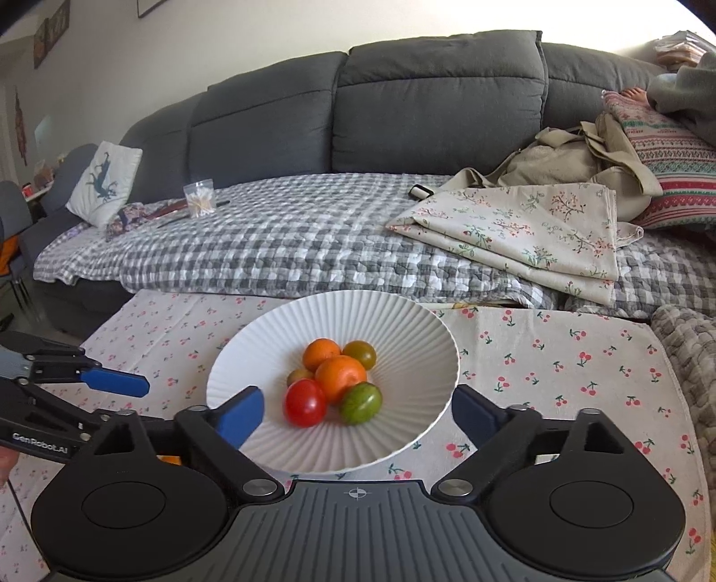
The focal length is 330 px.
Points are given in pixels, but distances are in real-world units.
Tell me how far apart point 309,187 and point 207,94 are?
0.774m

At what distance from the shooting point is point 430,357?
274mm

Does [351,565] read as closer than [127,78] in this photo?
Yes

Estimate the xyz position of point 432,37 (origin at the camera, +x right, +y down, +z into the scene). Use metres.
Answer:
(0.208, -0.782, 0.709)

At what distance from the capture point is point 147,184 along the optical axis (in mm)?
1075

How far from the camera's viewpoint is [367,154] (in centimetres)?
80.6

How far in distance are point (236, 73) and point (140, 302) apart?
1074mm

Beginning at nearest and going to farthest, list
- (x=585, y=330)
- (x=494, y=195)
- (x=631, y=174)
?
(x=585, y=330) < (x=631, y=174) < (x=494, y=195)

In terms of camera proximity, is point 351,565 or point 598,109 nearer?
point 351,565

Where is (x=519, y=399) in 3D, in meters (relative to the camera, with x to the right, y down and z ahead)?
(0.135, 0.076, 0.253)

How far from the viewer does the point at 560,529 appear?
3.7 centimetres

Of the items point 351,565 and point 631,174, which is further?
point 631,174

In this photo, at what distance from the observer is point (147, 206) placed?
40.97 inches

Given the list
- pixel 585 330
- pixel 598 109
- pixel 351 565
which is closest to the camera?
pixel 351 565

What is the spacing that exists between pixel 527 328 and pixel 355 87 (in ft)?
2.757

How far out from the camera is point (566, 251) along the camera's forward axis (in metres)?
0.352

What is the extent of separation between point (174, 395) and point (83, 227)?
1.364 m

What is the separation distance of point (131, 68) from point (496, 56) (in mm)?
1755

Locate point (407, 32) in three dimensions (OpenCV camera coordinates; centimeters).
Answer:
(15.6, -91.2, 81.0)

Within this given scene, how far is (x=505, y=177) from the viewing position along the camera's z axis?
0.555 m

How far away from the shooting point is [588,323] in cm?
28.2

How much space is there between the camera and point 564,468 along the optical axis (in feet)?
0.178

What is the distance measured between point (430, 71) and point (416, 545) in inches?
36.96
